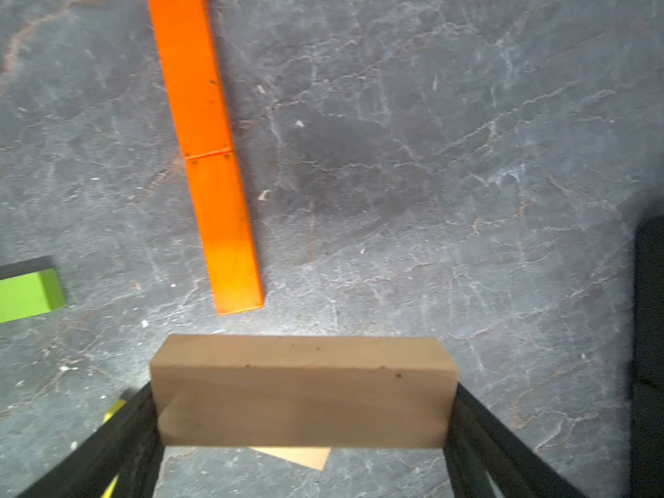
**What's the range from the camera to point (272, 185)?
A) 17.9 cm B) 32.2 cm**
A) 17.9 cm

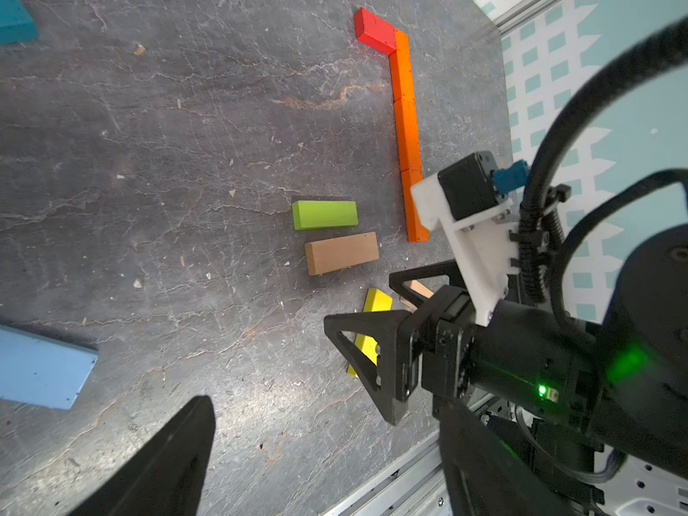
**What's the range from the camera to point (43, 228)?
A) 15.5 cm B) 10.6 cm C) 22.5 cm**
A) 15.5 cm

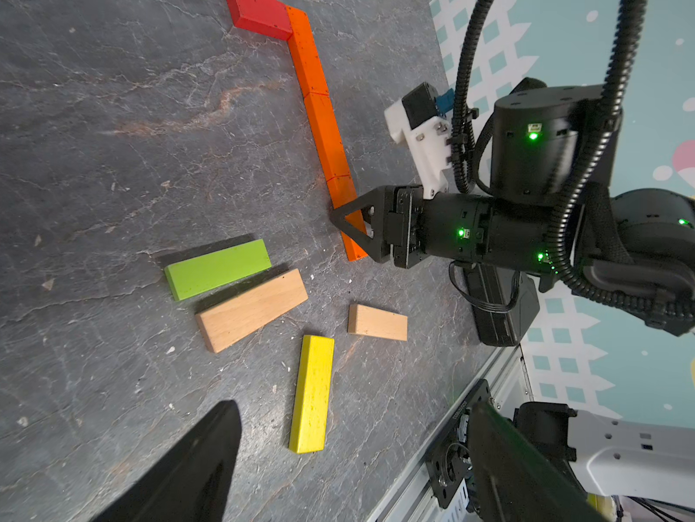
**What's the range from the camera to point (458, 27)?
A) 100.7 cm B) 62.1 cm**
B) 62.1 cm

